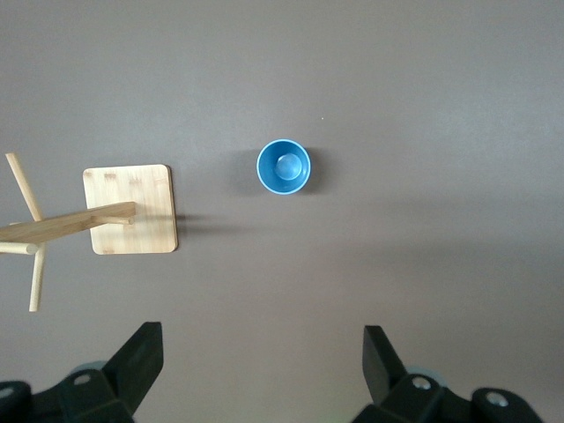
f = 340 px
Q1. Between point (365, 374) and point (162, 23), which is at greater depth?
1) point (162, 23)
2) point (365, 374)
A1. 1) point (162, 23)

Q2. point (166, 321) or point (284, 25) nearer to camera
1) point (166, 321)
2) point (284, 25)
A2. 2) point (284, 25)

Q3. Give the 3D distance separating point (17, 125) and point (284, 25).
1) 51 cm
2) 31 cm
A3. 1) 51 cm

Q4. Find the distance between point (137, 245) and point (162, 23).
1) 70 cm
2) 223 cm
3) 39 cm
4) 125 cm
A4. 3) 39 cm

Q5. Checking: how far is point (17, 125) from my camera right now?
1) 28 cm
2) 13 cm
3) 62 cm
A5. 3) 62 cm

